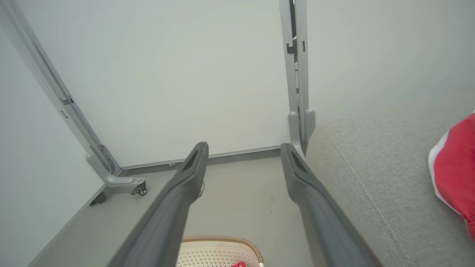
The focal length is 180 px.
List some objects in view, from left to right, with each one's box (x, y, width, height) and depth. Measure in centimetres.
white partition board: [19, 0, 270, 167]; 74.5 cm
beige woven basket: [176, 236, 88, 31]; 46.3 cm
gray fabric sofa: [307, 90, 168, 177]; 28.8 cm
white partition board: [307, 0, 168, 127]; 63.6 cm

